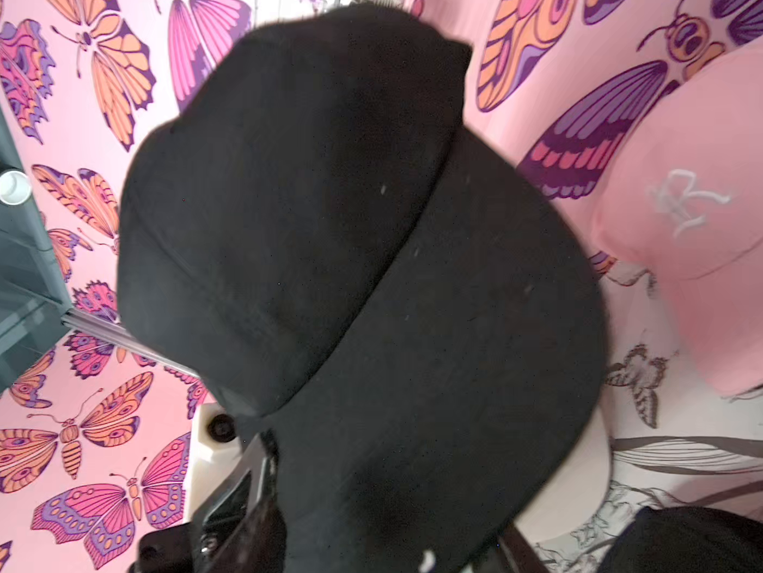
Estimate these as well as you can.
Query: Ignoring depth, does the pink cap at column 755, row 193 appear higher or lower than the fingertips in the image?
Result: higher
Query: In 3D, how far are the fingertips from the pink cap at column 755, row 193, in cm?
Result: about 28.6 centimetres
